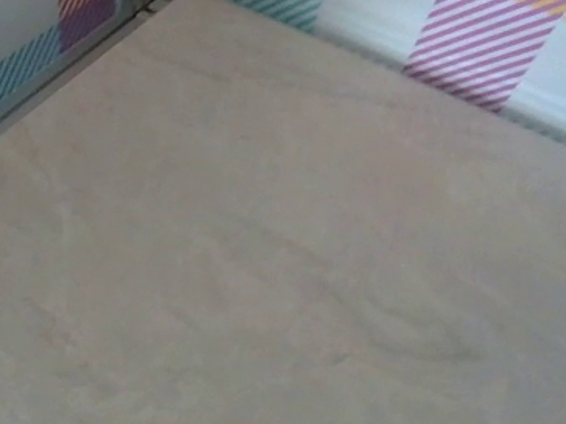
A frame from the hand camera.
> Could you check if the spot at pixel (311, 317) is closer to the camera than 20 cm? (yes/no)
No
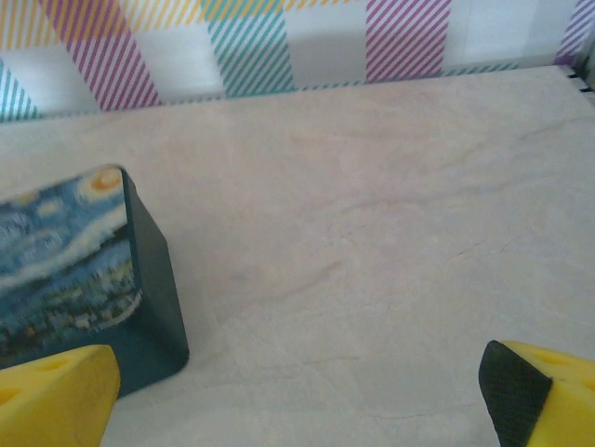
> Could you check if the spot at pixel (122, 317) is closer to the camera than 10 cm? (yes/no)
No
